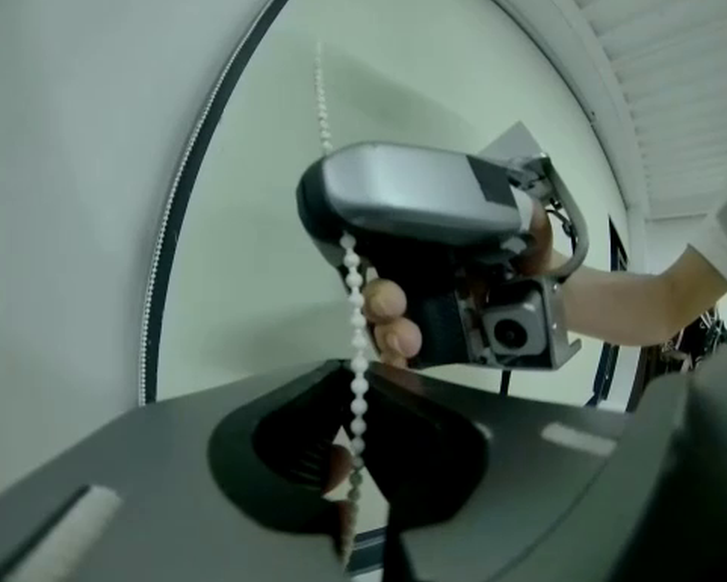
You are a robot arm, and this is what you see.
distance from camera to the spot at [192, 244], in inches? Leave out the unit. 8.1
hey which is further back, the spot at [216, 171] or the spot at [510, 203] spot at [216, 171]
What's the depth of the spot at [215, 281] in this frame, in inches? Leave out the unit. 8.8
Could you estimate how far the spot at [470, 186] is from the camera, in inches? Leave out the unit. 3.2
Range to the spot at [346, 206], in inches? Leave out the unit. 2.8
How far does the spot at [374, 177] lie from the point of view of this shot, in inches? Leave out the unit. 2.8
